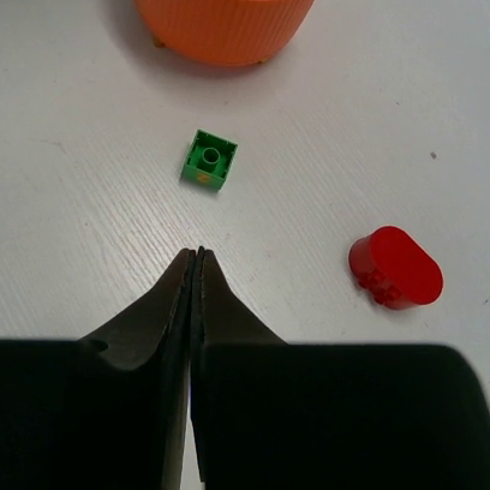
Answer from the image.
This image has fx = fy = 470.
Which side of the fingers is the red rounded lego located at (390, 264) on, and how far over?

Right: 12.9 cm.

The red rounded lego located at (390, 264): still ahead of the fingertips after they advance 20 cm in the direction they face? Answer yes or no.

No.

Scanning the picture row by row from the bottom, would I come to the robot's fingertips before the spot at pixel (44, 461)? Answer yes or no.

No.

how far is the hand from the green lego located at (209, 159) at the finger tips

Approx. 21.1 cm.

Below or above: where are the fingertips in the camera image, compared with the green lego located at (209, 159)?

Below.

